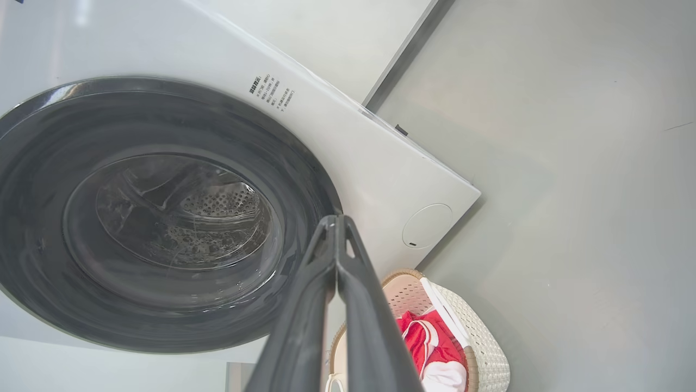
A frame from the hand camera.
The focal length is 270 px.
Is the point at column 114, row 135 nearer the camera than the point at column 61, row 313, or is it the reverse?
the point at column 114, row 135
How far does the camera sit from the point at column 568, row 295 in centimetres?
roughly 39.5 centimetres
What's the camera depth reading for the point at column 208, row 202 in centimetres?
roughly 45.7 centimetres
